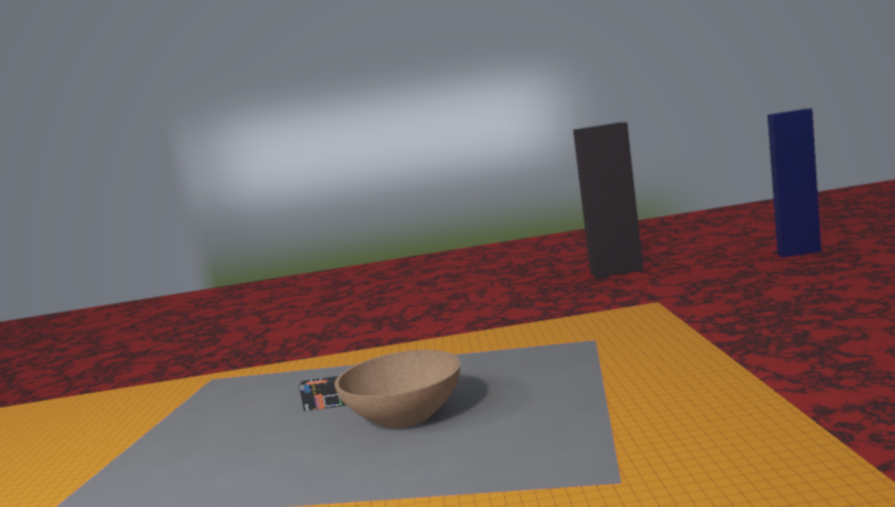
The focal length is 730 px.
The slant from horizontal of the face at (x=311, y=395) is 90 degrees.
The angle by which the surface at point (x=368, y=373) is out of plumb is 24 degrees.
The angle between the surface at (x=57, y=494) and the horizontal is 0 degrees.
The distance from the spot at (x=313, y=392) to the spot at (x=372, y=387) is 0.09 meters.
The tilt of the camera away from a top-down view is 80 degrees.
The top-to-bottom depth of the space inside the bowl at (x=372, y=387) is 0.06 meters.
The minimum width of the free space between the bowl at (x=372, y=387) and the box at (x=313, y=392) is 0.03 meters.
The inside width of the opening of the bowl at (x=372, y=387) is 0.15 meters.
